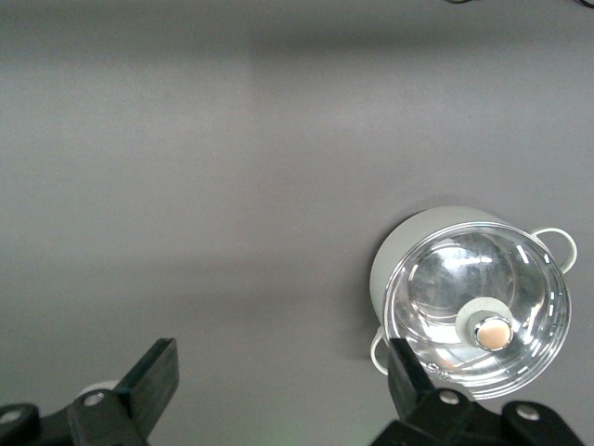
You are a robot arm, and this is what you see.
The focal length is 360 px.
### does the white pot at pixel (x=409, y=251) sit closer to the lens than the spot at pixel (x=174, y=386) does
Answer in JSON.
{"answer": false}

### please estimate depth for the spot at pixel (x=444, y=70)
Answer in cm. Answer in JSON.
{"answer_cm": 54.1}

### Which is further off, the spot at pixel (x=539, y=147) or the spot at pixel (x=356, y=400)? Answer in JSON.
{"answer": "spot at pixel (x=356, y=400)"}

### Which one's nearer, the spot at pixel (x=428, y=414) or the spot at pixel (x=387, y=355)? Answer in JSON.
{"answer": "spot at pixel (x=428, y=414)"}

